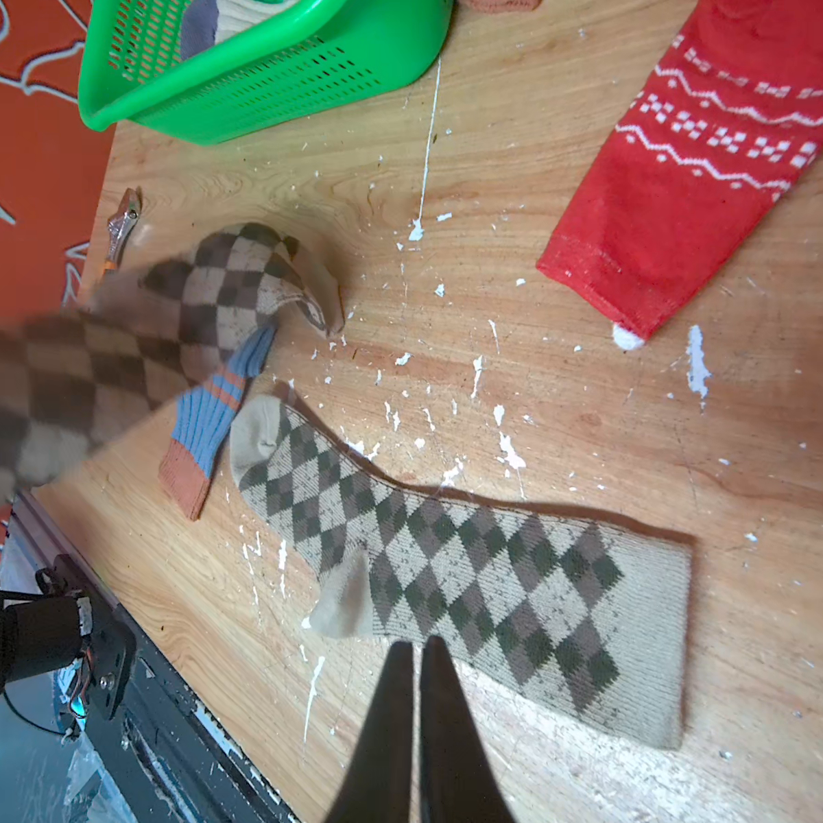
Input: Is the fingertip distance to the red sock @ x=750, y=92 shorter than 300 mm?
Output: Yes.
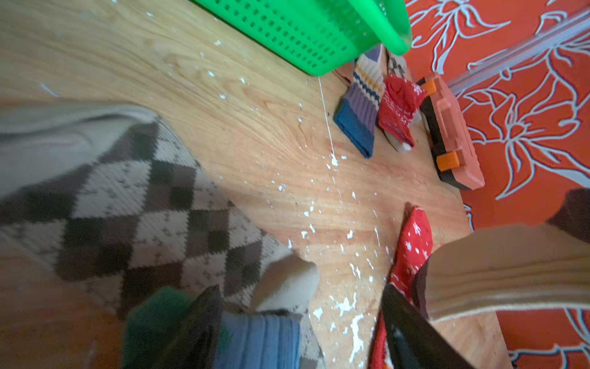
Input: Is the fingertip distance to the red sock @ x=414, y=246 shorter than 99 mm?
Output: No.
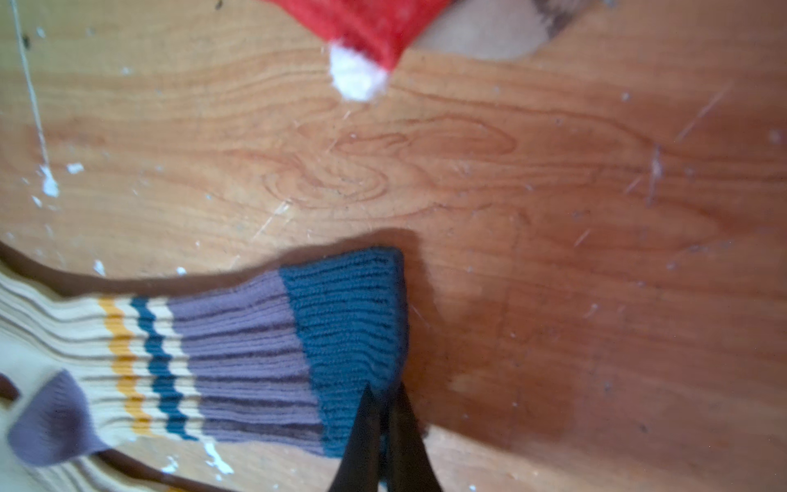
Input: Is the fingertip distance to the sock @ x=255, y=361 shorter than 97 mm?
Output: Yes.
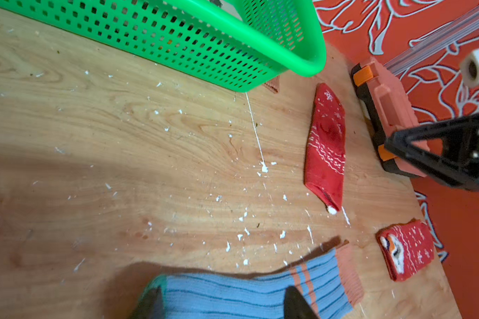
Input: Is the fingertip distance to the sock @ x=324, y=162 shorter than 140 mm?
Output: No.
